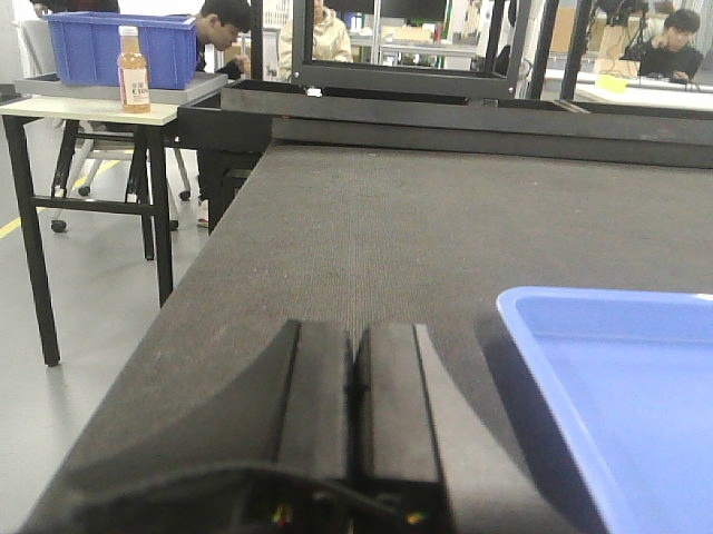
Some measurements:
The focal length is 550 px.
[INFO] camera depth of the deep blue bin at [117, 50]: 131.0 centimetres
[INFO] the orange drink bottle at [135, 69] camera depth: 124.5 centimetres
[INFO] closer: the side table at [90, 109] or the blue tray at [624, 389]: the blue tray
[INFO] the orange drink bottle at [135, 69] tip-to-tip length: 18.3 centimetres
